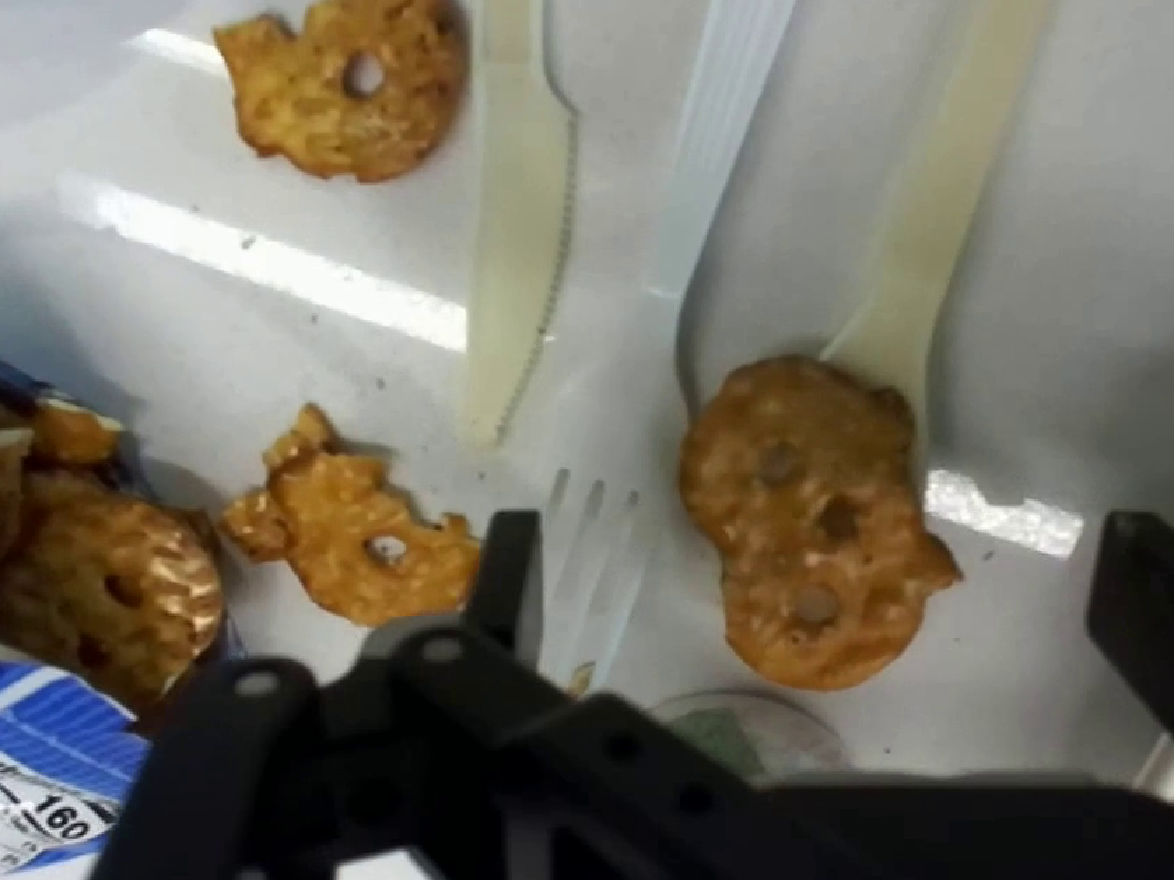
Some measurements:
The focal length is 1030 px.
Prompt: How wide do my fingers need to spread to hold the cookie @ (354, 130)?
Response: approx. 4.2cm

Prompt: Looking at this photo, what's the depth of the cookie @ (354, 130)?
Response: approx. 17.4cm

